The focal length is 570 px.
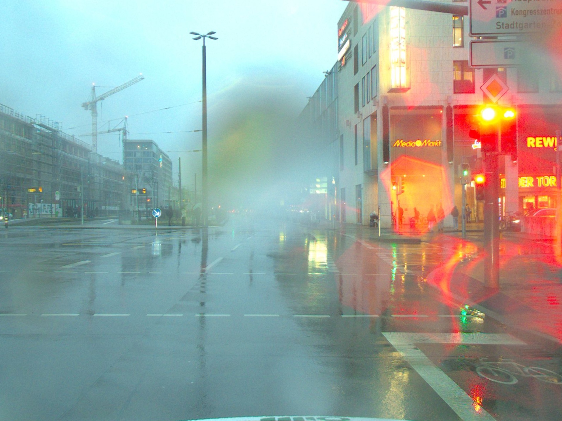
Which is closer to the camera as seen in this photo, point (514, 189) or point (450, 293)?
point (450, 293)

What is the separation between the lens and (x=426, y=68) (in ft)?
36.0

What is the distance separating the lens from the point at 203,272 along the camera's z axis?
1281 cm

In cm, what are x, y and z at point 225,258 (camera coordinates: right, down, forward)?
(-162, 132, 1645)

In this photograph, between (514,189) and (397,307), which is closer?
(397,307)

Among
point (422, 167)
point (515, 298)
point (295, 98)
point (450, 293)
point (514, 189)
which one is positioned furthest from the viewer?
point (295, 98)

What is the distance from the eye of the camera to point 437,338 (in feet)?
22.3

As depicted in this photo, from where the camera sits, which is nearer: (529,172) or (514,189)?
(514,189)

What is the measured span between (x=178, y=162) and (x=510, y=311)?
108 ft

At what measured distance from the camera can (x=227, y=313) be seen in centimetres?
813

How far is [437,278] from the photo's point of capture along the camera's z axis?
12360 millimetres

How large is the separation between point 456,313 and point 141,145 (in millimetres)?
32972

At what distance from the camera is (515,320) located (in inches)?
307

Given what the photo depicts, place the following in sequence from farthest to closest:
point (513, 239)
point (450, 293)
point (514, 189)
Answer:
point (514, 189)
point (513, 239)
point (450, 293)

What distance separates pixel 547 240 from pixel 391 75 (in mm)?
16021

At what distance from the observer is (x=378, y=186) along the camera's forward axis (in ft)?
168

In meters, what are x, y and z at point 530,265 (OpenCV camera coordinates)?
(6.19, 1.31, 14.12)

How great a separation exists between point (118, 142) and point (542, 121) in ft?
116

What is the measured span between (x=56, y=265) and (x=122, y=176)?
2559cm

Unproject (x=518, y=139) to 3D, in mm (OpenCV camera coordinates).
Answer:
(18993, -5392, 45505)

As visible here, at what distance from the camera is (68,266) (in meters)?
13.8

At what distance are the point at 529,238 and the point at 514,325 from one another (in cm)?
1839

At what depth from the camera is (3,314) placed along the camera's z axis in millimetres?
7757
